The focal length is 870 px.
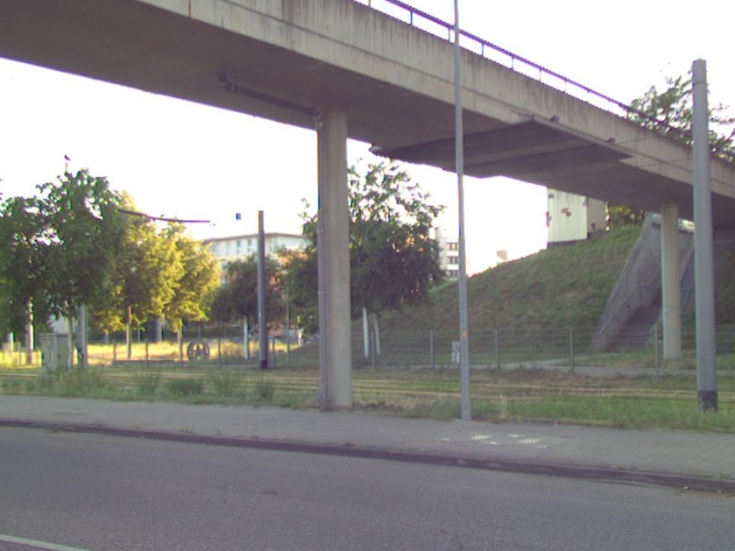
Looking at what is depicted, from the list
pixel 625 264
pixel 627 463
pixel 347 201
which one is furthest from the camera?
pixel 625 264

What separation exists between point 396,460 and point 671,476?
3.38m

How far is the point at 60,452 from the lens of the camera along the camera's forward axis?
12.0 metres

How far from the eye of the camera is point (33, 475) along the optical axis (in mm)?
9666

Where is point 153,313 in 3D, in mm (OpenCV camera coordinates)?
(-13353, 2297, 54308)

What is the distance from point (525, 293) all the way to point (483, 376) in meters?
16.5

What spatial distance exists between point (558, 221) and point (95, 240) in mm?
29507

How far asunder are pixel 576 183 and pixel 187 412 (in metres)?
15.5

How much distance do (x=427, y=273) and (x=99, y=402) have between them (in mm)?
16413

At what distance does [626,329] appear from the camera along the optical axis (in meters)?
40.0

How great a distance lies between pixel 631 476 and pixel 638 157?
17.6 meters

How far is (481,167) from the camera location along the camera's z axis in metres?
21.4

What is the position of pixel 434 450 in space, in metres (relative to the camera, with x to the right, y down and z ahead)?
(0.87, 2.21, 11.23)

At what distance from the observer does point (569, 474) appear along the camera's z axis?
32.0 feet

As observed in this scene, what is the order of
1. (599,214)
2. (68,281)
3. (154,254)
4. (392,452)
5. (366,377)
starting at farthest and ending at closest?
(154,254), (599,214), (366,377), (68,281), (392,452)

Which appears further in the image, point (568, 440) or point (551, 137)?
point (551, 137)

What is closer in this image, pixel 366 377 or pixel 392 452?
pixel 392 452

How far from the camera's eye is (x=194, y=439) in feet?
43.1

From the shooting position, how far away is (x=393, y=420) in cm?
1464

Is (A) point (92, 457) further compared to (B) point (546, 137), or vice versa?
(B) point (546, 137)

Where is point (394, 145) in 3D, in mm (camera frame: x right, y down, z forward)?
(664, -3059, 21586)

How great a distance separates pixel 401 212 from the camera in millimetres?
38052

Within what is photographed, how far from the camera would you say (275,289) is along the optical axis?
4126 cm
